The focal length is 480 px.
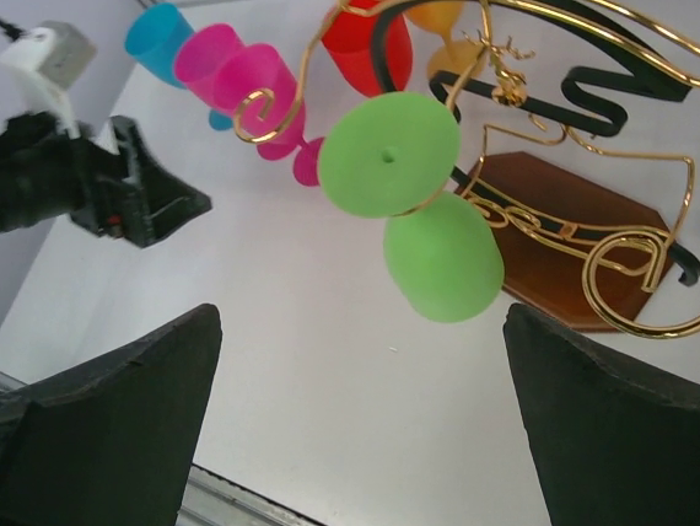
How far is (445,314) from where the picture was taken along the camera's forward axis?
0.34 meters

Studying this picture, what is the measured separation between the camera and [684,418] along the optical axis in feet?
0.21

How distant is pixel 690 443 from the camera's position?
64 millimetres

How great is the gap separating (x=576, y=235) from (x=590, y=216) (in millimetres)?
40

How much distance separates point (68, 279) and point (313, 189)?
1.398 ft

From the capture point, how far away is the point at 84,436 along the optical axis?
78 millimetres

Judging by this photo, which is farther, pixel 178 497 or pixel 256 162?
pixel 256 162

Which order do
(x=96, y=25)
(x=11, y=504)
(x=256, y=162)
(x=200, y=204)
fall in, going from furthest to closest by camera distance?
(x=96, y=25)
(x=256, y=162)
(x=200, y=204)
(x=11, y=504)

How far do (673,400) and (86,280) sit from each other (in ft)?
2.60

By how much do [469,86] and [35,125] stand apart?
0.31 meters

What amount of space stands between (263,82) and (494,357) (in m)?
0.38

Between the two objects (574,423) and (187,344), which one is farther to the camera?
(187,344)

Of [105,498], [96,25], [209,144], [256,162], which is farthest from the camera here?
[96,25]

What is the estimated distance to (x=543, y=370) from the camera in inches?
4.58

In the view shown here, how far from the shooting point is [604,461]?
8.7cm

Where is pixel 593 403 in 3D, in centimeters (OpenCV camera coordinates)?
(4.7, 2.7, 9.1)

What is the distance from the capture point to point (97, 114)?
911 mm

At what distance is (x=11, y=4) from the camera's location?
2.526 ft

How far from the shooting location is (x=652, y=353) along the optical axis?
0.40 meters

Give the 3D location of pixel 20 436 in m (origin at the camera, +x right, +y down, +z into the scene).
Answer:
(-0.043, 0.023, 0.064)

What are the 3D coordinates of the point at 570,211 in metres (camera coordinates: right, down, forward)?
(0.216, -0.050, 0.460)

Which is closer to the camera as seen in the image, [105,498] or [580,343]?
[105,498]

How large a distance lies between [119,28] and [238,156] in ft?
1.54
